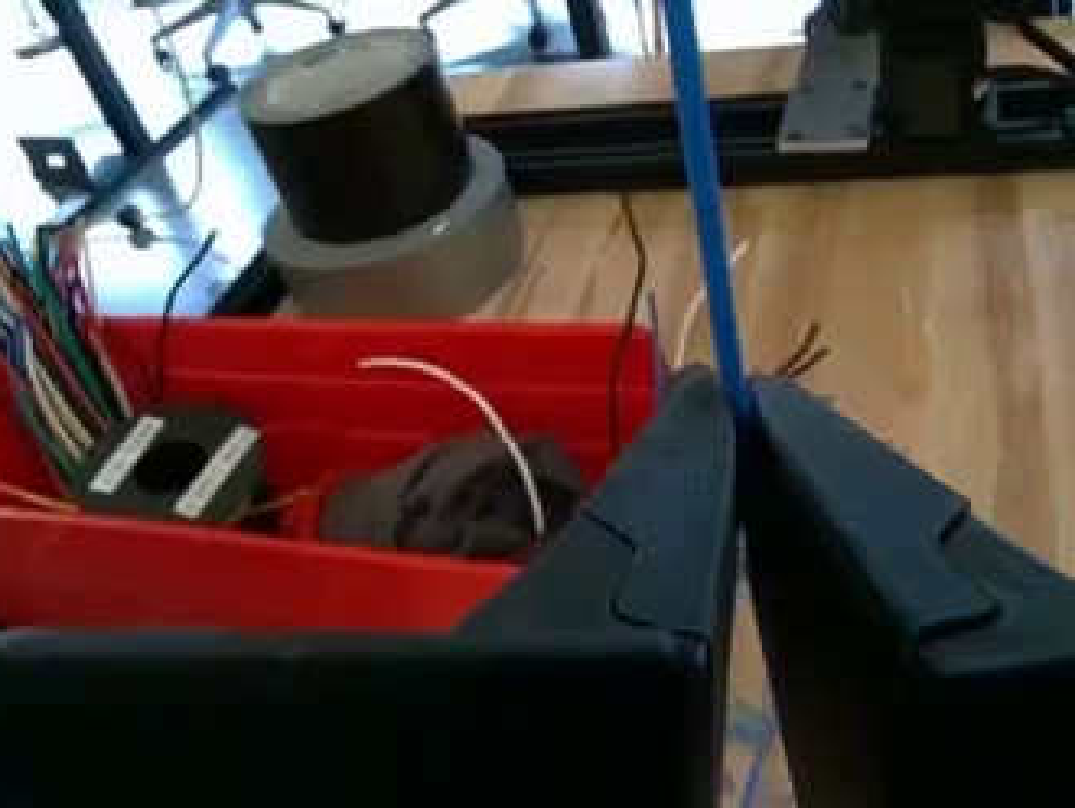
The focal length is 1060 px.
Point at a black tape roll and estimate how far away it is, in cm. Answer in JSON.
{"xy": [350, 102], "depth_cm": 43.9}
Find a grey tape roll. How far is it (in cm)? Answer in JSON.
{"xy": [421, 275], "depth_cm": 45.1}
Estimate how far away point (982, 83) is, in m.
0.47
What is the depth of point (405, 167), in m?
0.45
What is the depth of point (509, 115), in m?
0.58
